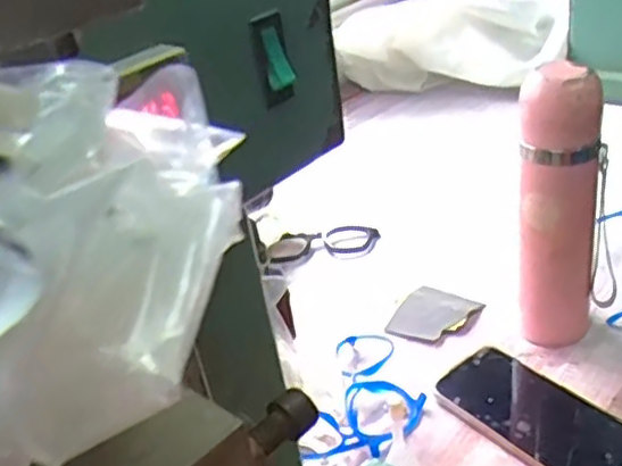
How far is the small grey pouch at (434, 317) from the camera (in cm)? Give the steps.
Opposite edges: (385, 330), (484, 305)
Actual size ~ 9.8 cm
Size in pixels = sqrt((484 - 385)**2 + (330 - 305)**2) = 102 px
Focal length ~ 720 px
Depth = focal length * actual size / size in pixels = 720 * 9.8 / 102 = 69.2 cm
